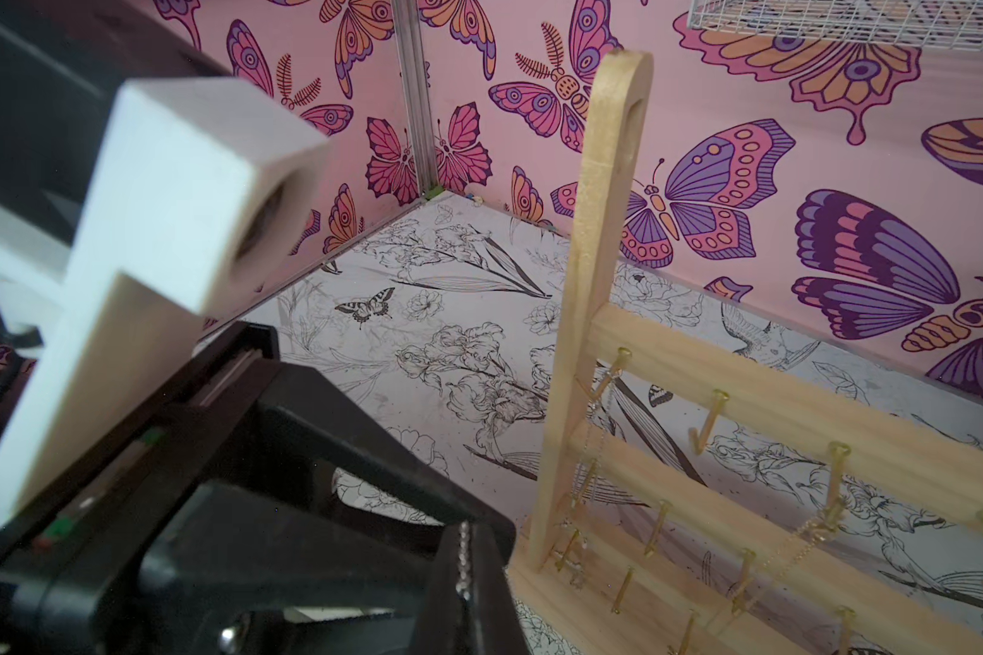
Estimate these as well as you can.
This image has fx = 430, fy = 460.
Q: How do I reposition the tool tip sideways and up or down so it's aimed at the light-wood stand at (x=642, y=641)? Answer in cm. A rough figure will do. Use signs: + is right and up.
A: [13, -26]
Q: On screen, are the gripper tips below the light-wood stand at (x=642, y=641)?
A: no
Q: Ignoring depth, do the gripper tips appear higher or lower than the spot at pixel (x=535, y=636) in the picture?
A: higher
